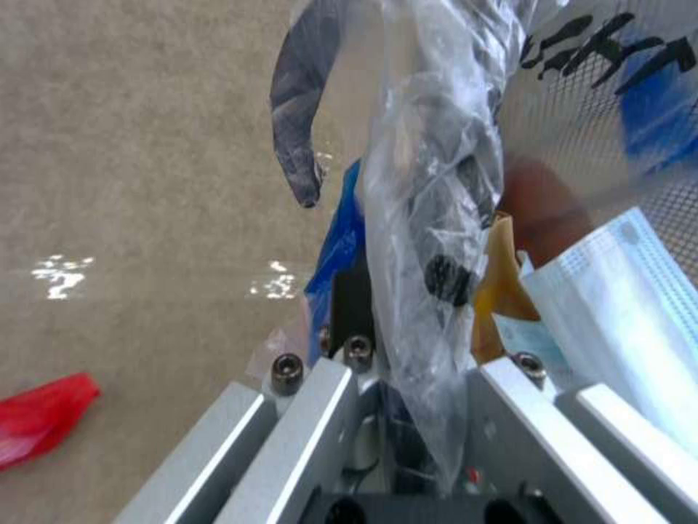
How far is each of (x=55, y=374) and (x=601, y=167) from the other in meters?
0.497

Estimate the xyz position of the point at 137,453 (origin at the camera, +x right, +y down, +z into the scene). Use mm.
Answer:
(-224, 153, 373)

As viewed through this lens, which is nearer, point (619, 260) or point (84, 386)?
point (619, 260)

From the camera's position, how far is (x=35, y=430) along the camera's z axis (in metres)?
0.328

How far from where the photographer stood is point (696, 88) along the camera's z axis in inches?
5.64

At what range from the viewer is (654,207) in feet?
0.566

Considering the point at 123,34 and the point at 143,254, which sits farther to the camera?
the point at 123,34

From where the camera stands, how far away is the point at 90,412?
371 millimetres

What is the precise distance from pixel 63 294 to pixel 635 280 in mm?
515

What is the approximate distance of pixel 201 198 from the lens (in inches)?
20.69

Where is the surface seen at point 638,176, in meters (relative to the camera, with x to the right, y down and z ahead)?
(0.143, -0.032, 0.173)

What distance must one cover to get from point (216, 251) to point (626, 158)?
465mm

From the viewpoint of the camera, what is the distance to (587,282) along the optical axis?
0.150 m

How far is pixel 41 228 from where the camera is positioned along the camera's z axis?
422 mm

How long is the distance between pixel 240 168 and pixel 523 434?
558 mm

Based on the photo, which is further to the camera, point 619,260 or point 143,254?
point 143,254

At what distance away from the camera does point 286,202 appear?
1.900 feet

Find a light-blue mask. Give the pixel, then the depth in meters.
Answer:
(618, 307), 0.143 meters
